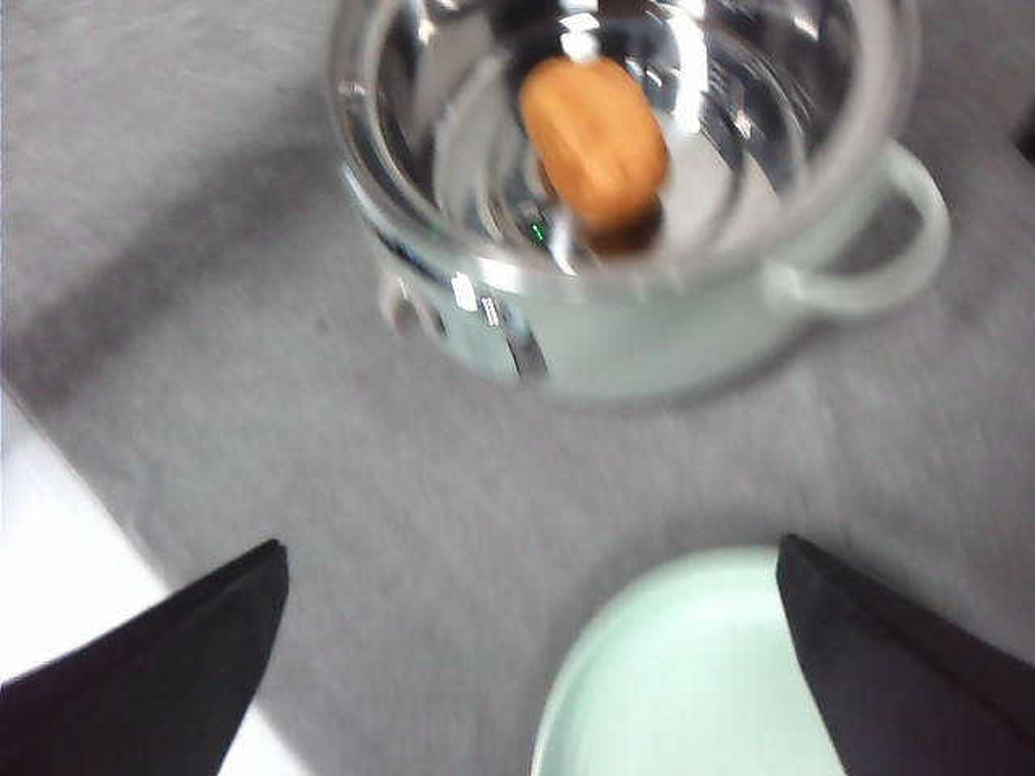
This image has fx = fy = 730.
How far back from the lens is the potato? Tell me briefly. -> The camera depth at the potato is 0.328 meters.
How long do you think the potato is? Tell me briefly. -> The estimated length of the potato is 0.087 meters.
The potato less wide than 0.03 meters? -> No
